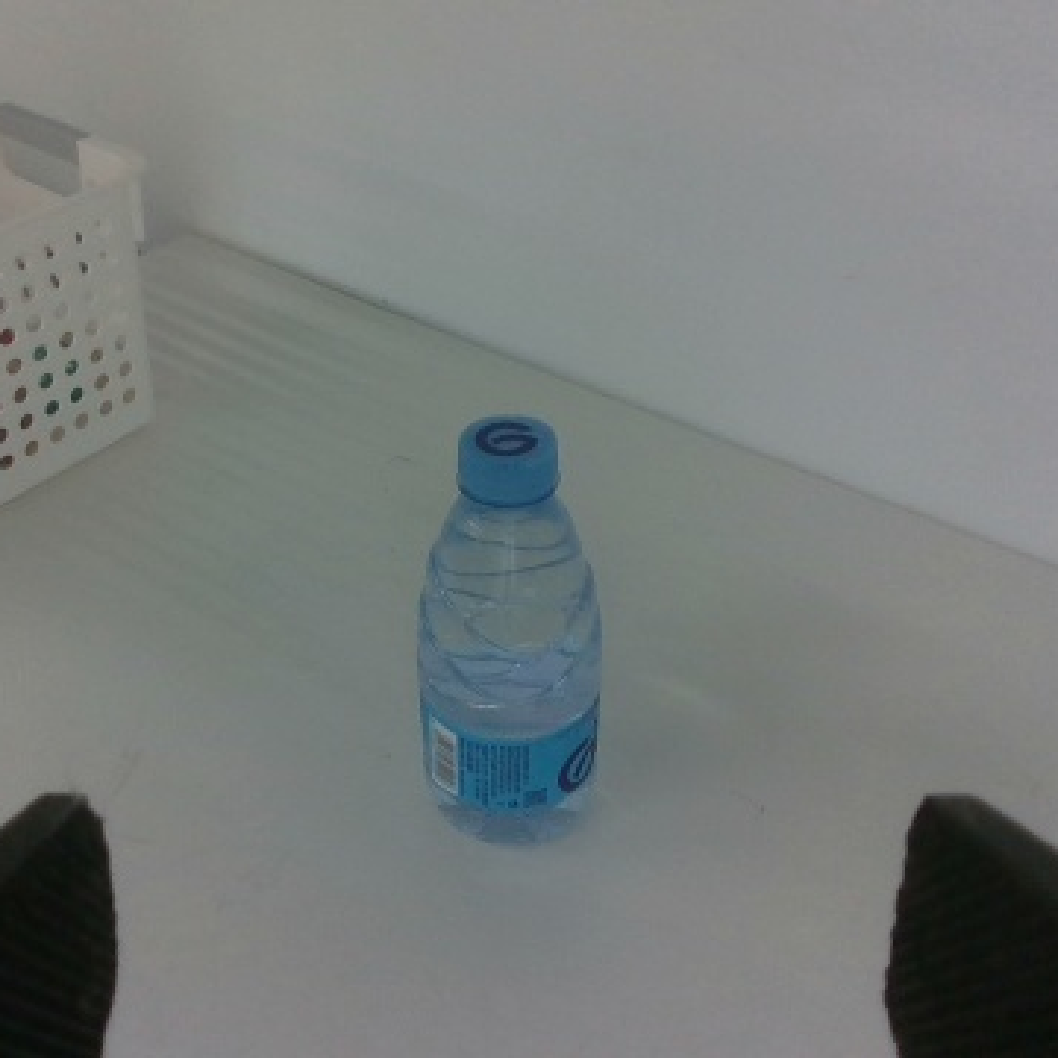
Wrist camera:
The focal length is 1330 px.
**Question:** Width of the bottle at (506, 603) please.
**Answer:** 0.061 metres

